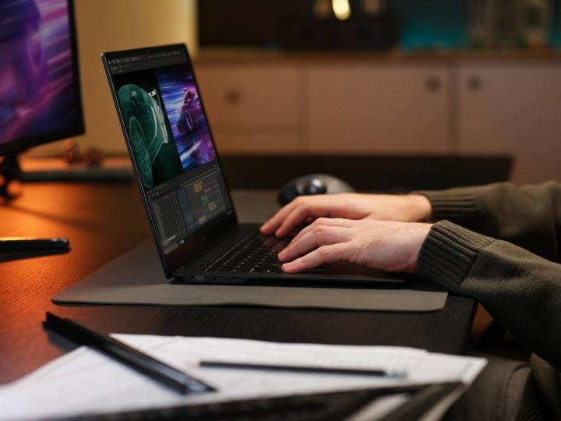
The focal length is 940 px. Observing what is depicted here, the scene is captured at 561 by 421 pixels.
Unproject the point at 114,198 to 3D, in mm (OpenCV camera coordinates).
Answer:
(-294, -21, 1670)

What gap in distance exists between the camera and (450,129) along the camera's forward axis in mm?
3730

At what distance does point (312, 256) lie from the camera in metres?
1.03

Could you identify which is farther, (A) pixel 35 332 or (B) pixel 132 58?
(B) pixel 132 58

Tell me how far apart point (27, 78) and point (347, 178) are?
2.40 feet

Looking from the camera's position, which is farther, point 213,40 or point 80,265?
point 213,40

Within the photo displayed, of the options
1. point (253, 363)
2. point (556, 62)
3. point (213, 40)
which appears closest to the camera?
point (253, 363)

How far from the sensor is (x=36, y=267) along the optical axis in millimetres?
1137

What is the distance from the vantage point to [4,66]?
126 cm

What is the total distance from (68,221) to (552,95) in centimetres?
260

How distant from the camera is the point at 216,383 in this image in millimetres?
705

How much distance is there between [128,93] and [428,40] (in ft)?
10.3

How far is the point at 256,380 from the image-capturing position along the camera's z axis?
709 millimetres

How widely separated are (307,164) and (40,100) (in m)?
0.88

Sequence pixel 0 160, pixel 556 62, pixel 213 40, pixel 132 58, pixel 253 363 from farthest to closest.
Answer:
pixel 213 40 → pixel 556 62 → pixel 0 160 → pixel 132 58 → pixel 253 363

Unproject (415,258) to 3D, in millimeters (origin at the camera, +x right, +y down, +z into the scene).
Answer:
(145, 51, 1003)

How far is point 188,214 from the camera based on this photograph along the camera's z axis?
1150 mm

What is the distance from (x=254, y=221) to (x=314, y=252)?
382 mm

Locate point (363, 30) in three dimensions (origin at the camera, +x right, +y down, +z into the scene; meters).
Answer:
(0.33, -0.72, 3.75)

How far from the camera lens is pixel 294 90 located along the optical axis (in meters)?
3.78

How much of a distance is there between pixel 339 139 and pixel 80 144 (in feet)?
4.88

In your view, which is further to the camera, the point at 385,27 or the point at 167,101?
the point at 385,27

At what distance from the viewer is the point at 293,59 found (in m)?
3.75
